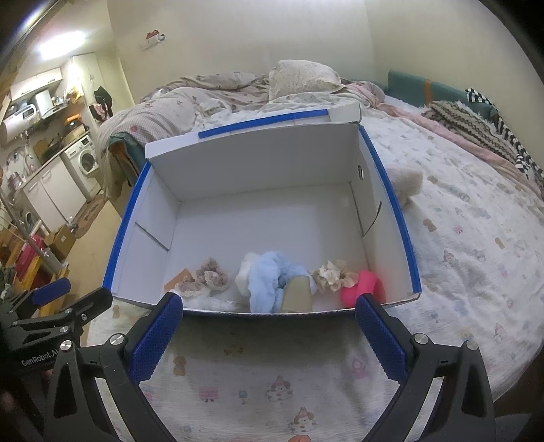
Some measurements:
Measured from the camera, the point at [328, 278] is 232 mm away.
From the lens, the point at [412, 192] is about 298 mm away.
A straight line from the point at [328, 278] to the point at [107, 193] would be 859 mm long.
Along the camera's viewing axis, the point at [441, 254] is 251 mm out.
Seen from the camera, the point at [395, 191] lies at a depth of 294 mm.
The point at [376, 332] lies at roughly 79 mm from the camera.
